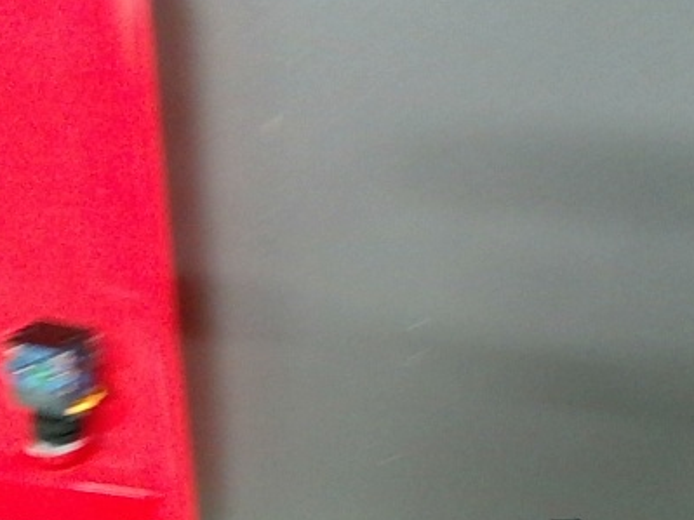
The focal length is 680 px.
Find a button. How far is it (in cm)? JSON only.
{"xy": [49, 383], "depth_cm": 33.6}
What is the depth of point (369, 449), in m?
0.37
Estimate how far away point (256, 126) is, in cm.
30.0
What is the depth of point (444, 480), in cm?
37.7
